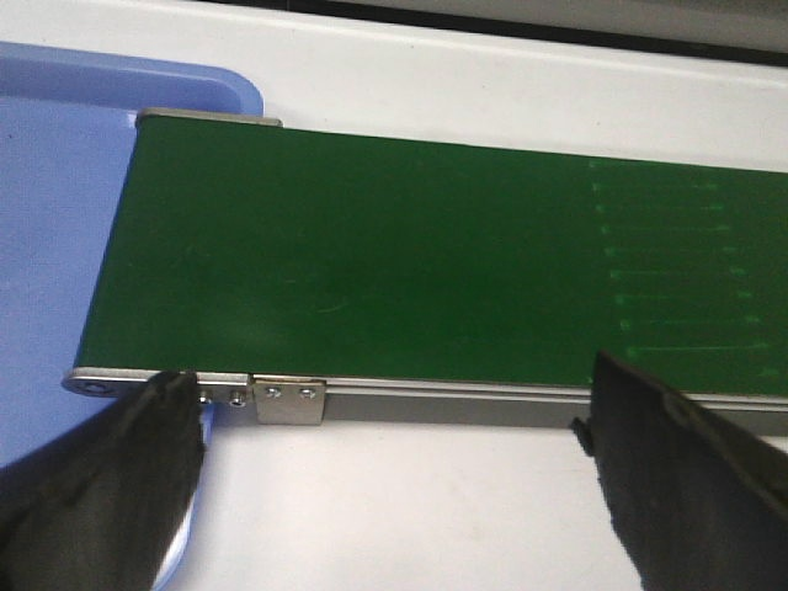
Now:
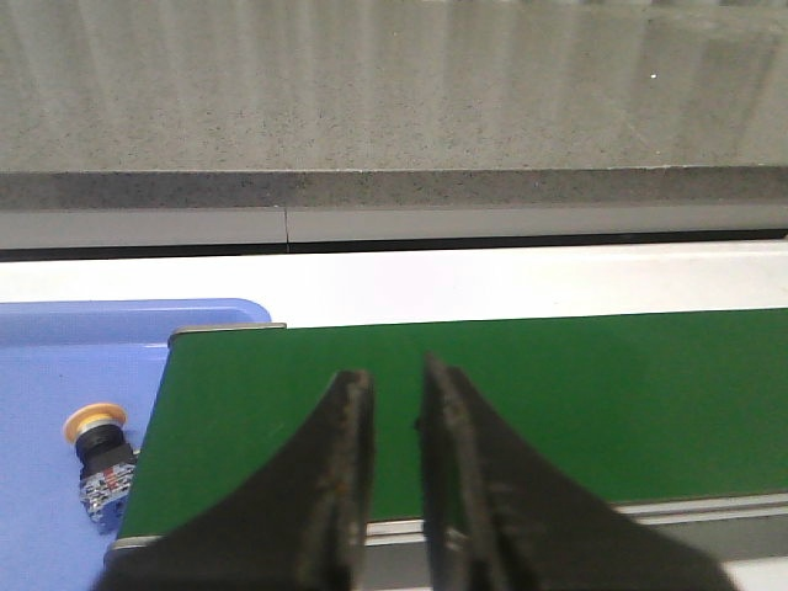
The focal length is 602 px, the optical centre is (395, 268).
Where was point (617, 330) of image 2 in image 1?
[666, 185]
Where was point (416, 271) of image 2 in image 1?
[440, 60]
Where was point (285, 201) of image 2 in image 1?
out of view
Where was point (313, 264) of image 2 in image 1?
[316, 30]
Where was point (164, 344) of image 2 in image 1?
[130, 118]
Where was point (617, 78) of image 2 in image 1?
out of view
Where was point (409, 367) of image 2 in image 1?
[420, 200]
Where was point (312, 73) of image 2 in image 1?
out of view
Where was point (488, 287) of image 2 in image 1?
[520, 94]
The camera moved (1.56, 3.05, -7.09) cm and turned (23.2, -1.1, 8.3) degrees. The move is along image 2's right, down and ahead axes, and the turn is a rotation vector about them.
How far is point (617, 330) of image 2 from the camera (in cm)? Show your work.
Match in image 1: (666, 185)
Lens distortion: small
With the camera's turn undone = (666, 185) rotated by (-23.2, 1.1, -8.3) degrees = (687, 392)
Disparity in x = 687 - 617 = 70 px
Pixels from centre = 687 - 395 = 292 px
Depth = (focal length * move right - pixels from centre * move ahead) / disparity = (602 * 1.56 - 292 * (-7.09)) / 70 = (939.12 - (-2070.28)) / 70 = 3009.4 / 70 = 43.0 cm
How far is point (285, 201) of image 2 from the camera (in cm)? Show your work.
Match in image 1: out of view, so can't triangulate
Estimated depth: about 57.1 cm
